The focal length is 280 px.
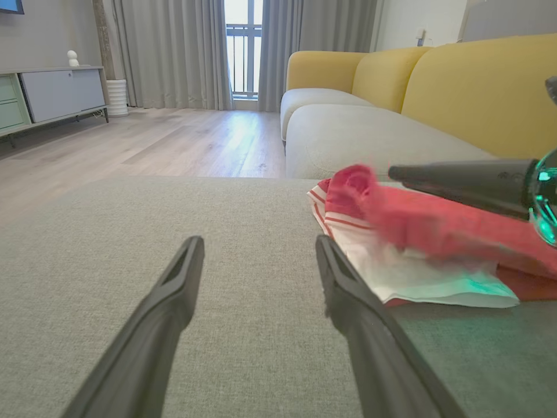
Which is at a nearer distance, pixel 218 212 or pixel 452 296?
pixel 452 296

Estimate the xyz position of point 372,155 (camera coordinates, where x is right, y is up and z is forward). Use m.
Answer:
(0.226, 0.127, 0.705)

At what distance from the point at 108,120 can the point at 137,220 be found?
298.3 cm

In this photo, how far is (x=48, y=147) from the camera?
6.075 ft

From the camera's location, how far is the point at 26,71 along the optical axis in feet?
5.542

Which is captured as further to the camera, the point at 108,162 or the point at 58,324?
the point at 108,162

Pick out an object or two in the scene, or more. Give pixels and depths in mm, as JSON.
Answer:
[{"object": "garment", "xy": [438, 232], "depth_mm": 253}]

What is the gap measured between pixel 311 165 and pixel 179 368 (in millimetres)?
597

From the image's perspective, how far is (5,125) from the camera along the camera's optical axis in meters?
1.582

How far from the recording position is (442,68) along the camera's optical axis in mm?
1236

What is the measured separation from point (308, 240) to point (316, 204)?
0.065 metres

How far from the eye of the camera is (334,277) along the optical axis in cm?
8.3

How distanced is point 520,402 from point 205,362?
19.8 centimetres

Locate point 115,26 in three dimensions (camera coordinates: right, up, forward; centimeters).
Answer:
(-191.0, 215.4, 321.5)

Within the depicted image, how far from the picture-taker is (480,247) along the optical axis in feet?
0.820

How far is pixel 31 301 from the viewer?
0.208 meters

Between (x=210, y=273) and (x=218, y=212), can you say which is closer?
(x=210, y=273)

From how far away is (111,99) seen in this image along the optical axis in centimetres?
282.8
